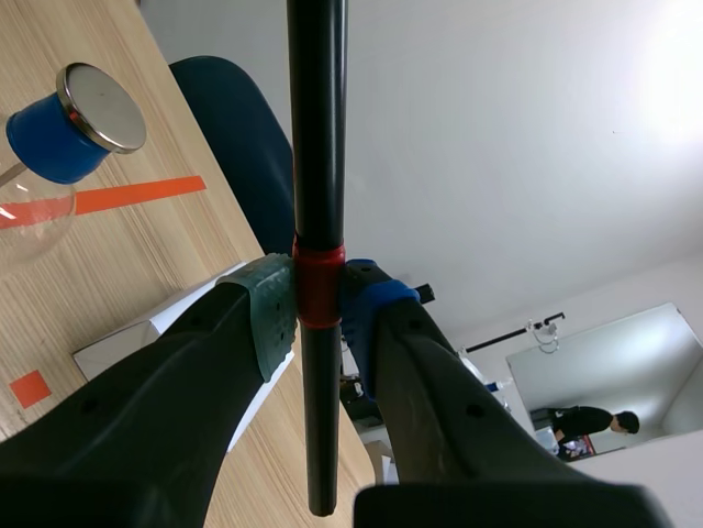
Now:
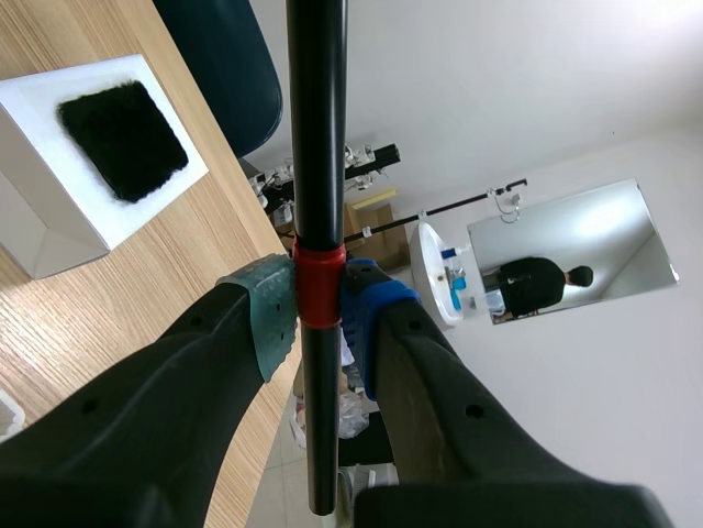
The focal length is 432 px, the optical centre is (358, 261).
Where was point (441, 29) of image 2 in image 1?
[463, 183]
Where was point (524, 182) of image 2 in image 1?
[561, 315]
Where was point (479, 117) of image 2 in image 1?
[506, 254]
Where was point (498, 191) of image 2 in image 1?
[536, 326]
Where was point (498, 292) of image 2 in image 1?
[548, 429]
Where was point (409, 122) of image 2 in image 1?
[439, 263]
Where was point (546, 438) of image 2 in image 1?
out of view
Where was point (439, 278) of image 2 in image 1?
hidden
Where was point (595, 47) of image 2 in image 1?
[607, 188]
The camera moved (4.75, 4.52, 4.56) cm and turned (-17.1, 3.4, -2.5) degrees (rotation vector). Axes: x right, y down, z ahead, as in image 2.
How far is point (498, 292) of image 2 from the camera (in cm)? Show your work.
In image 1: (548, 429)
Lens distortion: small
Without the rotation = (548, 429) rotated by (17.1, -3.4, 2.5) degrees = (502, 297)
Parallax in y = 297 - 292 = 5 px, too small to triangulate
Depth by eye ~ 249.8 cm
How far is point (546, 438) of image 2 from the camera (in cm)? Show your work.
In image 1: out of view, so can't triangulate
Depth by eye ~ 225.8 cm
